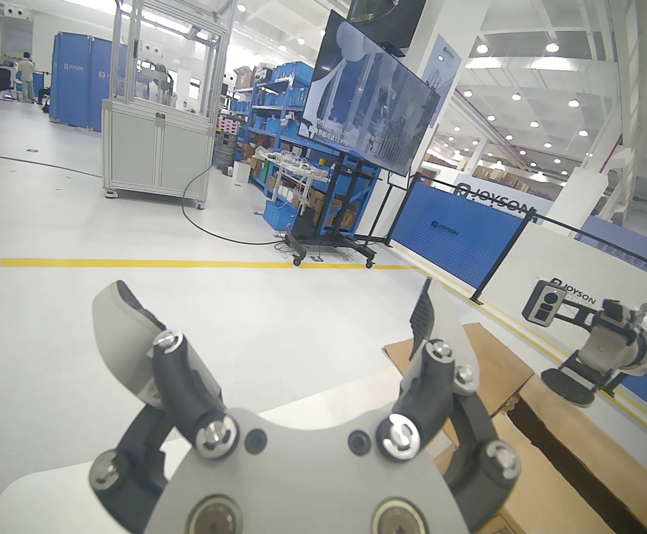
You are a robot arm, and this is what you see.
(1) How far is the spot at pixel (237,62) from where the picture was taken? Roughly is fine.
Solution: 17 ft.
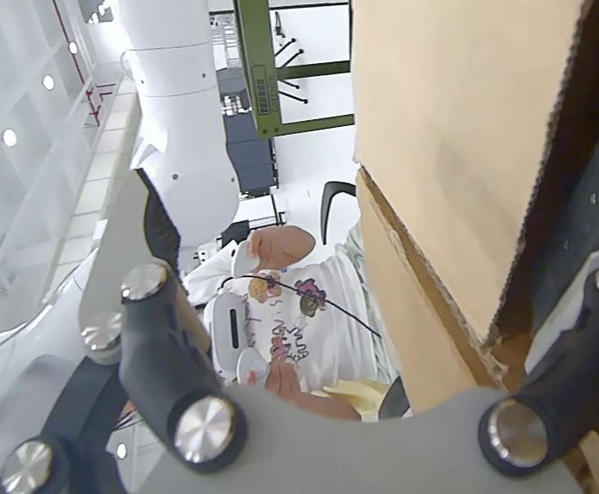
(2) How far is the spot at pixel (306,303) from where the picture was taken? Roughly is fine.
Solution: 3 ft.
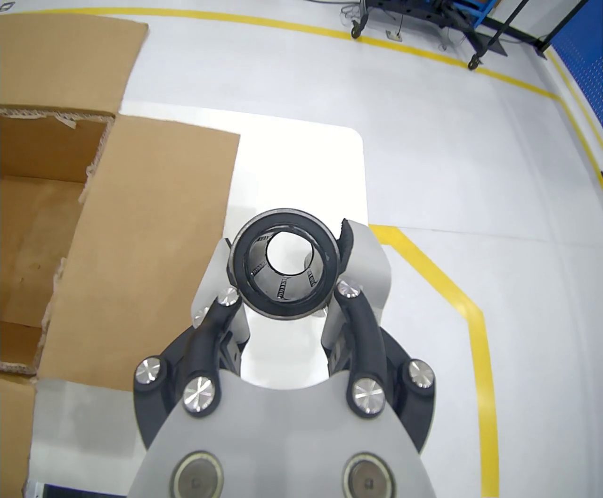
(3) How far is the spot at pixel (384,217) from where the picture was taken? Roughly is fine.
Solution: 4 ft.
